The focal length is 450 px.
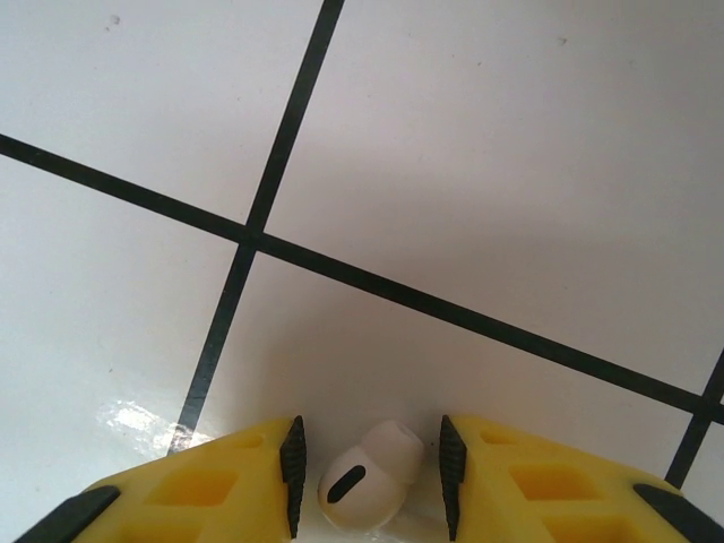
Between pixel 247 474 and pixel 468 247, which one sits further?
pixel 468 247

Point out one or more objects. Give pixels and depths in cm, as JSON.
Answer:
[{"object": "white earbud", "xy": [364, 477], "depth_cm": 9.0}]

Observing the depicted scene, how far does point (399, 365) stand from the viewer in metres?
0.093

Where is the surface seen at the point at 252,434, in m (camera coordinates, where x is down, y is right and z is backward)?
(0.029, -0.020, -0.081)

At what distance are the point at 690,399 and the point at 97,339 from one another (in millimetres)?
125

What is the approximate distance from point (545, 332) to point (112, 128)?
0.323ft

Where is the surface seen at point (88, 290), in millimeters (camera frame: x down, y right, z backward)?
(3, -58, -94)

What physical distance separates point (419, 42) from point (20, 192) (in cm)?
8.8

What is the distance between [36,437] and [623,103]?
142 millimetres

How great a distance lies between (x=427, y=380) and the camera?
0.093 m

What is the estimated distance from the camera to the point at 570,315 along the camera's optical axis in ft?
0.297

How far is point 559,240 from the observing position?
8.9 centimetres

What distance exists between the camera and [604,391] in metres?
0.091

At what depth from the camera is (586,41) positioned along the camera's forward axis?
86mm

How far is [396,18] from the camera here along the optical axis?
0.088 meters

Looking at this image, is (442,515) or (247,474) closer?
(247,474)

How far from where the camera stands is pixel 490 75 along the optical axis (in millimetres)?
88
